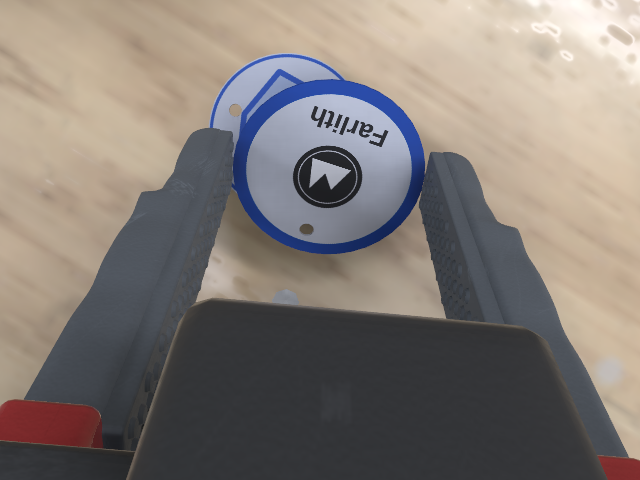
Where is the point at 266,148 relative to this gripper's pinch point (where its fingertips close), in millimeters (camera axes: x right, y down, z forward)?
(-17, -5, -5)

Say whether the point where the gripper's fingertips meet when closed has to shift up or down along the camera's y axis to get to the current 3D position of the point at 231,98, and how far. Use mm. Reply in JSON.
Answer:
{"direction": "up", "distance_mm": 27}

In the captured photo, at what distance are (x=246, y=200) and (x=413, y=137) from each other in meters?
0.05

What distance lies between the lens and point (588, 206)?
0.21m

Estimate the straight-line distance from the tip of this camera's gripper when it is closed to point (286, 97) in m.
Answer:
0.02

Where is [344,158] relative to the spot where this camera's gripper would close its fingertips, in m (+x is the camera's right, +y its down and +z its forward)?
(0.004, -0.002, -0.003)

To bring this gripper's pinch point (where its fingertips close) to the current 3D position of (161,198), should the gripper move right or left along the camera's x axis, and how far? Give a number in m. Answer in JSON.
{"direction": "left", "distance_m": 0.035}

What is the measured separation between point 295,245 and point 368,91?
50mm

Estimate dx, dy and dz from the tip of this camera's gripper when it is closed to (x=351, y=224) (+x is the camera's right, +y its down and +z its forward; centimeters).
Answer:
(0.7, 1.5, 0.8)

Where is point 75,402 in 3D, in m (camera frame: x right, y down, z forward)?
(-0.032, 0.021, 0.080)

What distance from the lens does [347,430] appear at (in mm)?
40

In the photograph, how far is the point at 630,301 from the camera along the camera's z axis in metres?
0.21

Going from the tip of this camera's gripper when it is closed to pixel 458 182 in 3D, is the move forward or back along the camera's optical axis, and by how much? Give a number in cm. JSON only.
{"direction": "back", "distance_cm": 2.0}

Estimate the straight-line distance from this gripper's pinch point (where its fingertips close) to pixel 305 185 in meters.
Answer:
0.008

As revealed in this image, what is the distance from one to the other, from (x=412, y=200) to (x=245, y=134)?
0.163ft

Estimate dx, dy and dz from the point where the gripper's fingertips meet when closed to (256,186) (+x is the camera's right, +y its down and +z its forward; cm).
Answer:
(-2.0, 0.5, 0.1)

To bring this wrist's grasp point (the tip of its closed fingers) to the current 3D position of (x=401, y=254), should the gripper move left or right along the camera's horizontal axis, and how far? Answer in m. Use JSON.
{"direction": "right", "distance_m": 0.025}

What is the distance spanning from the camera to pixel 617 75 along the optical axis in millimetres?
206

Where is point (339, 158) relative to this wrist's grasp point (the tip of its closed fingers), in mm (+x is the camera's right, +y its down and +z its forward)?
(3, -2, -3)

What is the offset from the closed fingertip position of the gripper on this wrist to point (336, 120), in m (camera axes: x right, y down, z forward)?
(0.002, -0.011, -0.009)
